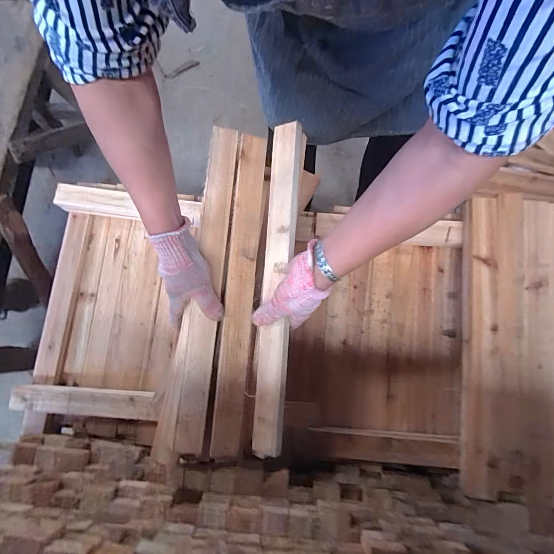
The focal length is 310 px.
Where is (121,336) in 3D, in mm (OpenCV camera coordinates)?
(-310, 123, 622)

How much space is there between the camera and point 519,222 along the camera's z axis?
572 millimetres

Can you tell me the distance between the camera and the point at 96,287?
638 millimetres

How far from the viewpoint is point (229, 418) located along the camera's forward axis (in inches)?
17.86

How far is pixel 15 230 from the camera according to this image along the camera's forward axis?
707mm

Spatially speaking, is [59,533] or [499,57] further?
[59,533]

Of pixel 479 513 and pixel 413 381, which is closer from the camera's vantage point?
pixel 479 513

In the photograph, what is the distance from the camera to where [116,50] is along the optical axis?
29.5 centimetres

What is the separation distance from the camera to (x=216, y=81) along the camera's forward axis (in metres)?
1.283

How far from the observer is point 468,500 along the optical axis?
49.9 cm

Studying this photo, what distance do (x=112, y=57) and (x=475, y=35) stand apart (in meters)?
0.297

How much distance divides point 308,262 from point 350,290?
26.3 cm

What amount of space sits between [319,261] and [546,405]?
1.548 ft

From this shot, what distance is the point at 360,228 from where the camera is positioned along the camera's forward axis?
0.366m

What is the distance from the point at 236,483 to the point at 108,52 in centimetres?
57.7

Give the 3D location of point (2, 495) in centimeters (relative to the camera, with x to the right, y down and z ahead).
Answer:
(-38.0, 30.4, 42.0)

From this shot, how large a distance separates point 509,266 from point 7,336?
132.3 cm

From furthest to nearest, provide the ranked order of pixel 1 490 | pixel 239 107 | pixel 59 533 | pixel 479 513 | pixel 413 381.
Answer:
pixel 239 107 > pixel 413 381 > pixel 479 513 > pixel 1 490 > pixel 59 533

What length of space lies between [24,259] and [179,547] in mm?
728

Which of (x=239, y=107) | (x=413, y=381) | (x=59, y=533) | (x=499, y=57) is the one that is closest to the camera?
(x=499, y=57)

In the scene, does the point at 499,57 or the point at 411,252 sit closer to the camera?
the point at 499,57

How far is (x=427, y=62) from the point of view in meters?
0.467

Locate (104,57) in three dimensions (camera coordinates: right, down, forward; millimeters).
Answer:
(-158, -199, 298)
